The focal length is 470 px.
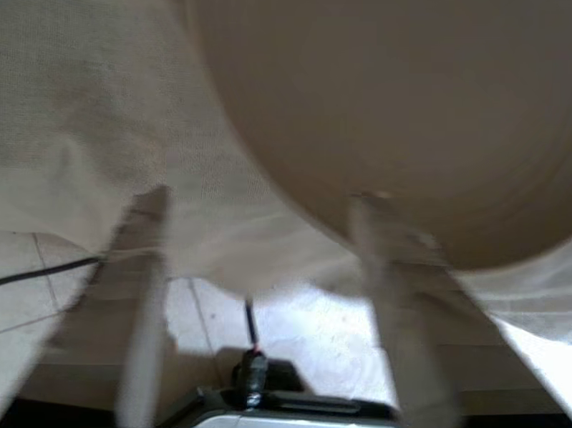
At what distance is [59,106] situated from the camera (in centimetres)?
17.3

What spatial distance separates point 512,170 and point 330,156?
0.265 feet

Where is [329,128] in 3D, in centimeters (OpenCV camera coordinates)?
(1.7, -3.5, 19.9)

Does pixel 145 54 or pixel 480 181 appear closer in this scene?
pixel 145 54

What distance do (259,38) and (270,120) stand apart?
0.109 feet

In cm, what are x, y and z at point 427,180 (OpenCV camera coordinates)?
(6.0, -1.4, 21.0)

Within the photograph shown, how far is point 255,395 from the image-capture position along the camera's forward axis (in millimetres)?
439

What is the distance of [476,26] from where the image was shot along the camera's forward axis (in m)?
0.22

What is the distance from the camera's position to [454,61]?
0.703ft

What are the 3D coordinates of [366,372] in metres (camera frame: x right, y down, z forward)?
(0.120, 0.239, 0.714)

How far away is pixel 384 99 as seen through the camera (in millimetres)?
207

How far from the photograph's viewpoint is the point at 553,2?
0.736 feet

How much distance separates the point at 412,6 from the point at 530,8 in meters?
0.06

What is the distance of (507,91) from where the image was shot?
0.22 m

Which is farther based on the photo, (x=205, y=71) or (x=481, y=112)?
(x=481, y=112)

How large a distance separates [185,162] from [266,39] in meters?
0.06

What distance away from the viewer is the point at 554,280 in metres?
0.30

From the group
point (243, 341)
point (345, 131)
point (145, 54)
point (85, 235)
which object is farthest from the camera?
point (243, 341)

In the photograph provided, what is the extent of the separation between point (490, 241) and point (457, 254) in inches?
0.58

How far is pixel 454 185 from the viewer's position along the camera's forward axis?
0.21 m

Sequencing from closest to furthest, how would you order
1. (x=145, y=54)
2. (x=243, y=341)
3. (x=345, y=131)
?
(x=145, y=54) < (x=345, y=131) < (x=243, y=341)

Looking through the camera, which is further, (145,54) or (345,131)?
(345,131)
